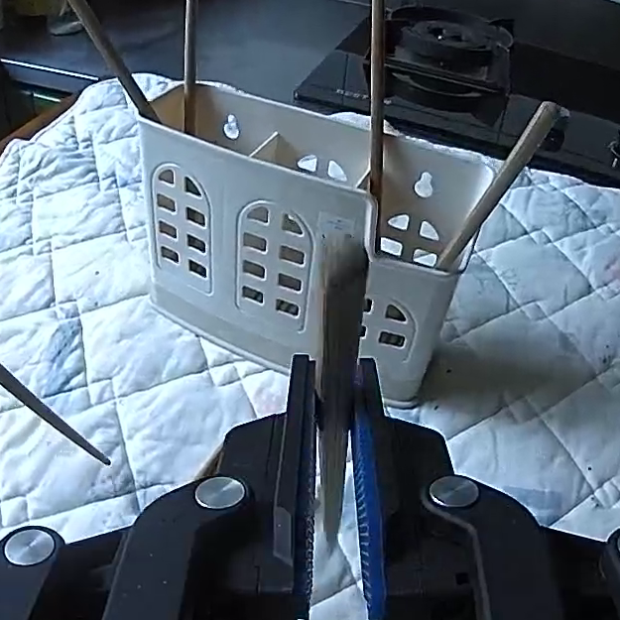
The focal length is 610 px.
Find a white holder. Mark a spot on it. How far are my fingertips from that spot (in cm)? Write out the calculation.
Where the fingertips would meet: at (329, 391), depth ≈ 12.9 cm
White holder: at (240, 198), depth ≈ 31.7 cm
Forward = object depth - fingertip depth = 31.7 - 12.9 = 18.8 cm
Right of the fingertips ≈ -4.5 cm
Down from the fingertips ≈ -4.9 cm
Distance = sqrt(forward^2 + right^2 + down^2) = sqrt(18.8^2 + (-4.5)^2 + (-4.9)^2) = 19.9 cm
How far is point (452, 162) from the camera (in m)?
0.330
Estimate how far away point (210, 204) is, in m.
0.329
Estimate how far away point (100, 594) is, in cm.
6.7
